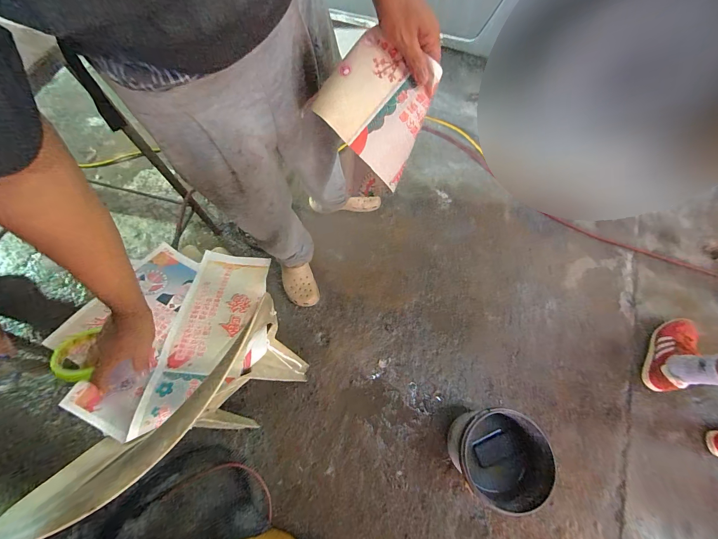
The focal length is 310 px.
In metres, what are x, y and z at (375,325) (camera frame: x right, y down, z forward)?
(0.063, 0.209, 1.147)

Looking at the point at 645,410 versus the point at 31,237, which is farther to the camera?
the point at 645,410

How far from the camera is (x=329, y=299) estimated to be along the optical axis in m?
1.194

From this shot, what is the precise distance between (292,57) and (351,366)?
2.987 feet

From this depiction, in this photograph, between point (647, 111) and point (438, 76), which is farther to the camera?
point (647, 111)

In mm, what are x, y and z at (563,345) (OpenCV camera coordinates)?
(740, 275, 1118)

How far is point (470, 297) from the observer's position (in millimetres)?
1184

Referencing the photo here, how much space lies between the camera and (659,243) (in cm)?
124.4

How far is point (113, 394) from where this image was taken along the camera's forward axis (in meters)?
0.589

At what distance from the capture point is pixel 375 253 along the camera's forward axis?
1262mm

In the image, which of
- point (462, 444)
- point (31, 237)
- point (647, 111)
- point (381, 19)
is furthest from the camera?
point (647, 111)

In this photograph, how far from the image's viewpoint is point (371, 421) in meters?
1.031

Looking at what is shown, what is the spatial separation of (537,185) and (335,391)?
4.599 feet

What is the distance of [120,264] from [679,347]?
1.533 meters

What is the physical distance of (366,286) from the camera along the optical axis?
121.1cm

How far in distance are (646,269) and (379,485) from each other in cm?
129.4

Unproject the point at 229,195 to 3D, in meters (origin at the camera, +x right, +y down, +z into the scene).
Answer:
(-0.240, -0.138, 0.572)

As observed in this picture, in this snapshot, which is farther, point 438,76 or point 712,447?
point 712,447

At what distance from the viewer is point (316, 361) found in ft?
3.619

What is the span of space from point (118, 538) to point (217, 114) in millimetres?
1165

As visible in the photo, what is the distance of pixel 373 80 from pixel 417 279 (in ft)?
2.851

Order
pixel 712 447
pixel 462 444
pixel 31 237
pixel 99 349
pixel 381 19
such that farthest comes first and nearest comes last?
pixel 712 447 > pixel 462 444 > pixel 99 349 > pixel 381 19 > pixel 31 237

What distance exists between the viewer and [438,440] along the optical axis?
3.283ft
